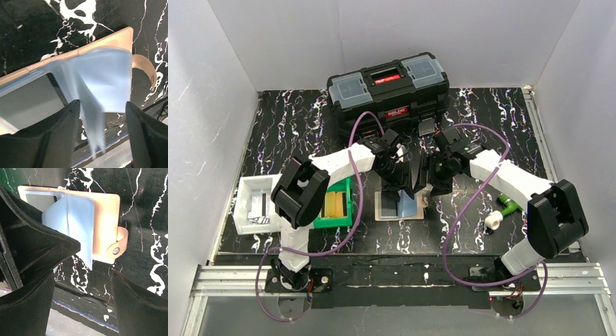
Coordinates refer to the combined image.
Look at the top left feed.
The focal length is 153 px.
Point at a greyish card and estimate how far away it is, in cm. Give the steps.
Pixel: (25, 101)
Endpoints: (2, 117), (55, 91)
Size in the image = √((55 − 2)² + (117 − 91)²) = 59 px
Physical size ≈ 5.2 cm
Depth = focal length × physical size ÷ size in the image = 153 × 5.2 ÷ 59 = 13.5 cm
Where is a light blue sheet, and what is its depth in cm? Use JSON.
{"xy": [105, 79], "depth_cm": 15.5}
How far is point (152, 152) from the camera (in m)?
0.071
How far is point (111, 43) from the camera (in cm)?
14.5
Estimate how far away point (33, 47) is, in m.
0.113
